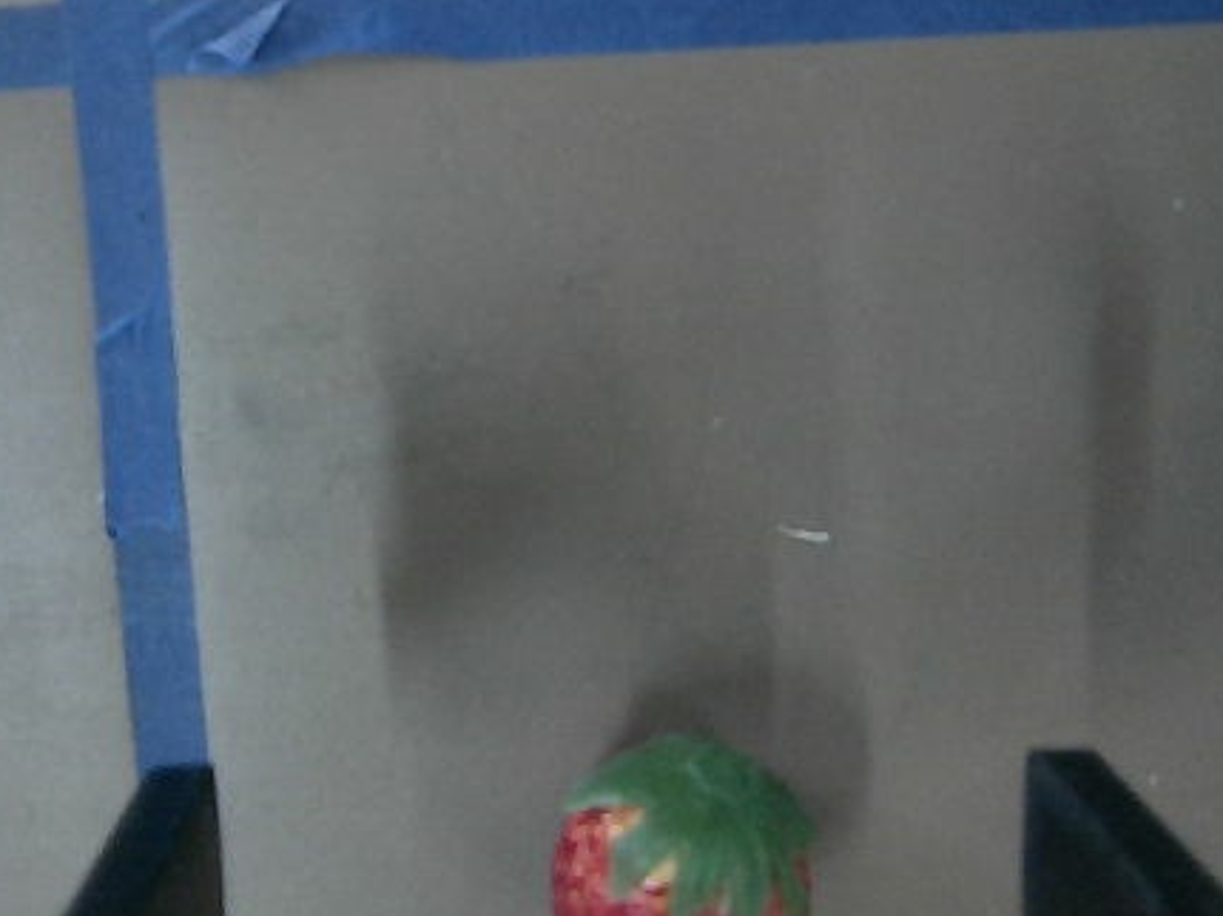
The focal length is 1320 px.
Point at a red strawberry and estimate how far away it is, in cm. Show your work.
Position in the image: (684, 888)
Edges: (553, 863), (806, 863)
Apparent size = 806 − 553 = 253 px
Real size ≈ 2.7 cm
Depth = focal length × real size / apparent size = 1320 × 2.7 / 253 = 14.1 cm
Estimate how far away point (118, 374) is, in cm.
15.9
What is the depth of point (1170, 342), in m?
0.153
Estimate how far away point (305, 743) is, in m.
0.167
